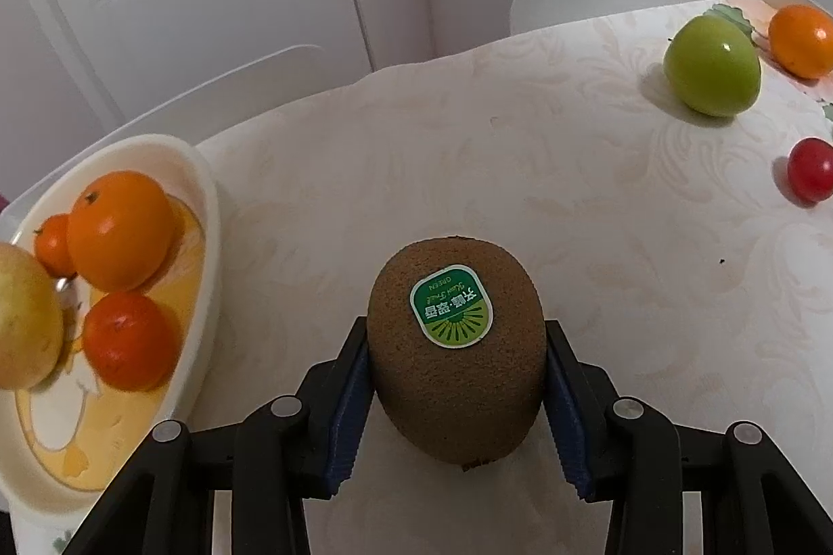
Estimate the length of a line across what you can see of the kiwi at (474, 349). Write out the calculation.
Actual size ≈ 4.2 cm
Endpoints: (371, 363), (545, 341)
Size in the image = sqrt((545 - 371)^2 + (363 - 341)^2) = 175 px
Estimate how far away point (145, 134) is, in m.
0.178
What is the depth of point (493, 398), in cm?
8.8
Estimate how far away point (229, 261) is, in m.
0.159
